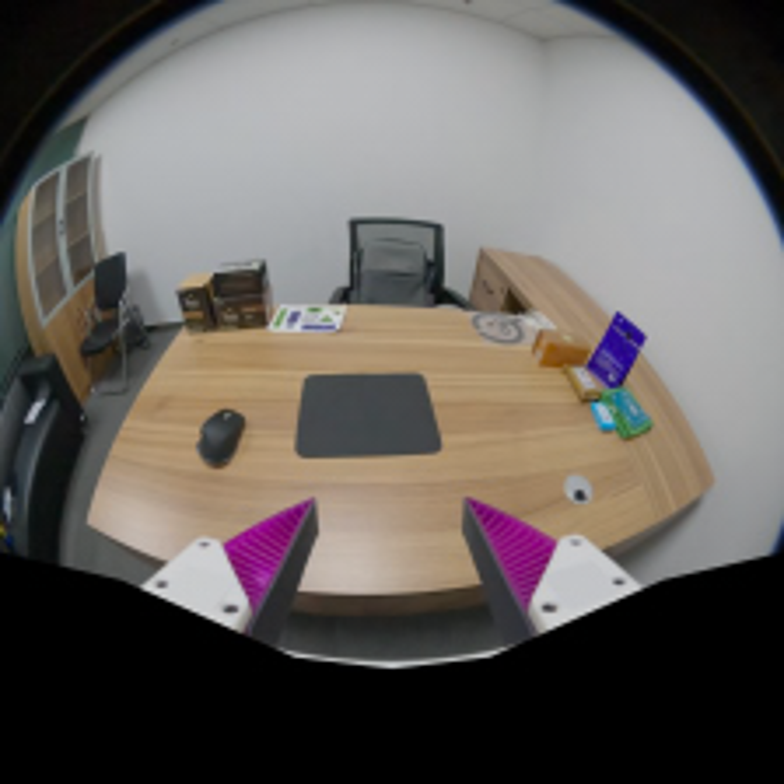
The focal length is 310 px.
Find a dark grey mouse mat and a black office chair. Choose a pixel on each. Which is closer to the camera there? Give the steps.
Dark grey mouse mat: pixel (365, 418), depth ≈ 56.5 cm
Black office chair: pixel (400, 264), depth ≈ 117.9 cm
Depths: 56.5 < 117.9
Answer: dark grey mouse mat
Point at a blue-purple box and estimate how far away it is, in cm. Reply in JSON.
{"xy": [621, 348], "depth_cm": 65.4}
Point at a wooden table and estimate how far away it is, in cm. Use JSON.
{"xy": [421, 498], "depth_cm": 45.8}
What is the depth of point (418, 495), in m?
0.462
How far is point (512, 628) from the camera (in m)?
0.068
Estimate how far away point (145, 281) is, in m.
1.676
